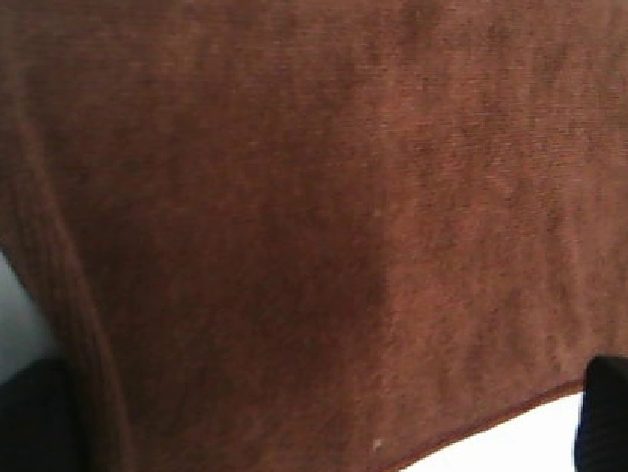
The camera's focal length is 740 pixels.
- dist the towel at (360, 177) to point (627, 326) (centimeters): 14.6
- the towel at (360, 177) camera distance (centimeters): 16.2
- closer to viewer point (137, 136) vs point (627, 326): point (137, 136)
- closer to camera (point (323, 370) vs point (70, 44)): point (70, 44)
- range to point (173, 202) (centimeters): 13.2
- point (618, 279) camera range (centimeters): 25.1
